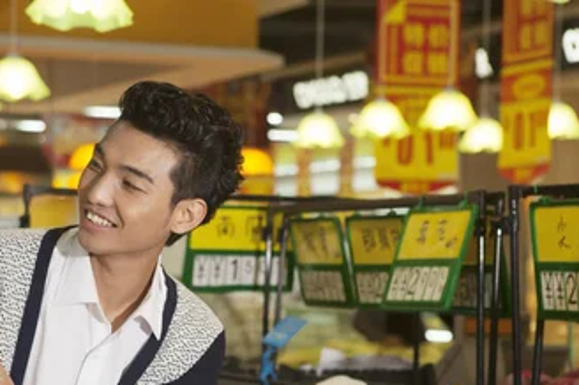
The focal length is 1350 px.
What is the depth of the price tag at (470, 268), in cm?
434.4
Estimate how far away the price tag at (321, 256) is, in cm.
517.6
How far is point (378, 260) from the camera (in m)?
4.891
